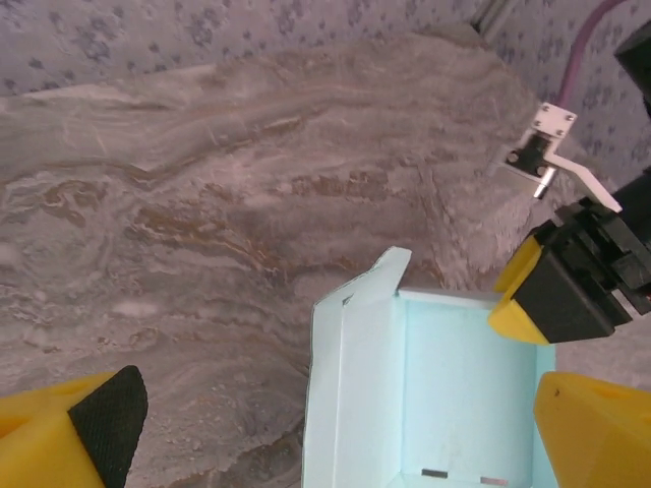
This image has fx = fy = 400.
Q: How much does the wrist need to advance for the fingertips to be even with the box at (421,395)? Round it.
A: ~16 centimetres
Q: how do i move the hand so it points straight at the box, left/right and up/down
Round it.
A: right 7 centimetres; down 17 centimetres
